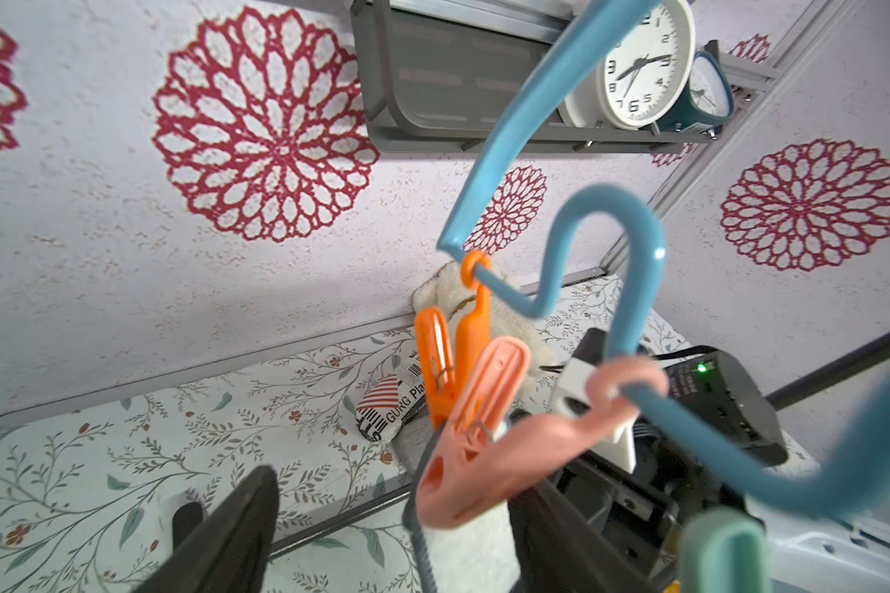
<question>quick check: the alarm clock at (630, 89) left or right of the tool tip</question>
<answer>right</answer>
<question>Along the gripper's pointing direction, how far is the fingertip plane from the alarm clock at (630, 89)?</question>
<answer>30.6 cm</answer>
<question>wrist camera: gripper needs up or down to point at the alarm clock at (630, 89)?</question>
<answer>up</answer>
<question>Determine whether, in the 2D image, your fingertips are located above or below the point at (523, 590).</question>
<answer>above</answer>
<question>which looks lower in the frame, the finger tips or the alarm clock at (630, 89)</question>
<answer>the finger tips</answer>
